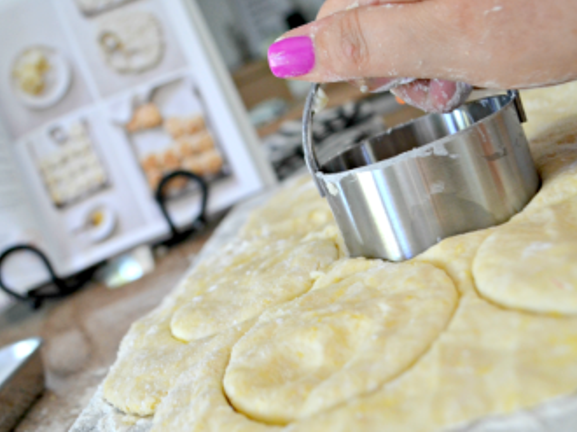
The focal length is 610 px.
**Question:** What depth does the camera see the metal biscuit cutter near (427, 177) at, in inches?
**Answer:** Roughly 7.5 in from the viewpoint.

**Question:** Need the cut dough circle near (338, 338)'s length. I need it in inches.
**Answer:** 2.8 in.

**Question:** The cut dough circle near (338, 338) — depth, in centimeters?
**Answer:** It's roughly 17.2 cm from the lens.

